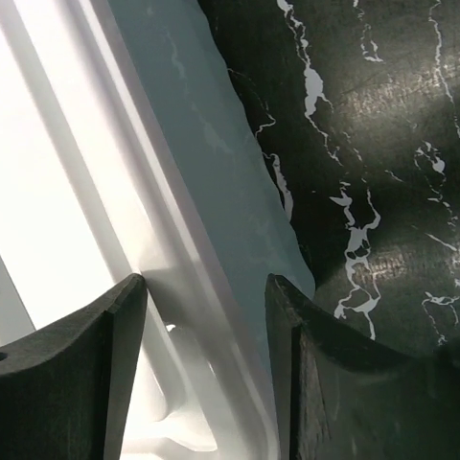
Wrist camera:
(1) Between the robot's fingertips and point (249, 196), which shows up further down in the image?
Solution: The robot's fingertips
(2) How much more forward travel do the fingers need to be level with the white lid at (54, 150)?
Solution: 0.041 m
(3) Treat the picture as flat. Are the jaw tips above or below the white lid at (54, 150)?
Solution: Below
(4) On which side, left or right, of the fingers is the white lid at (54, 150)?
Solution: Left
